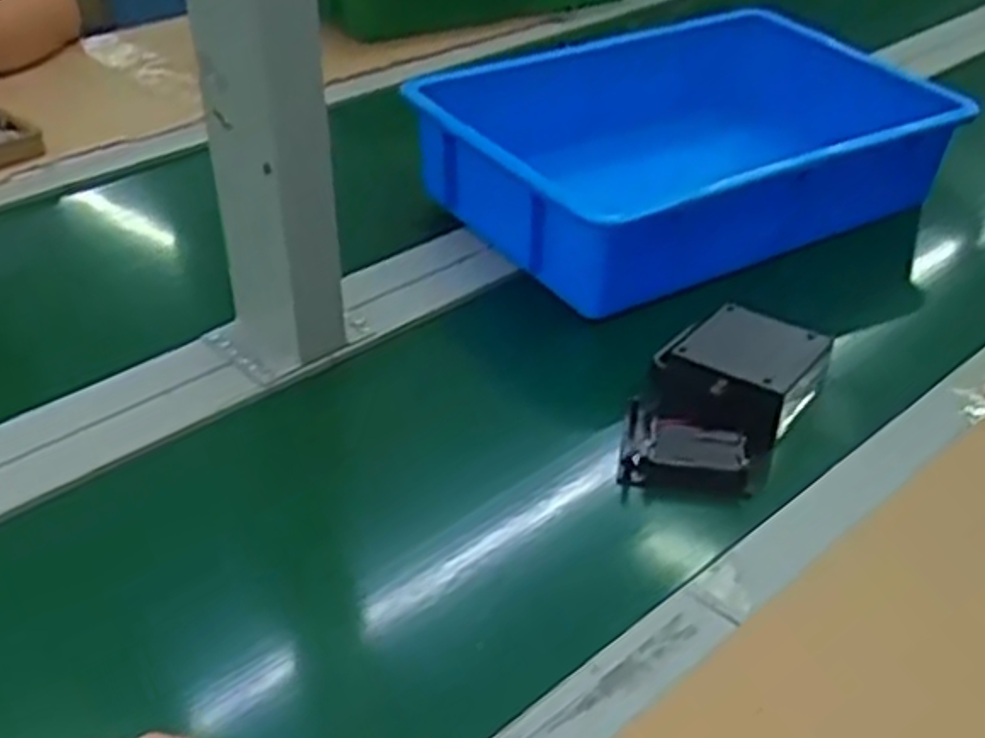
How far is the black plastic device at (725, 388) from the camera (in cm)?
68.9
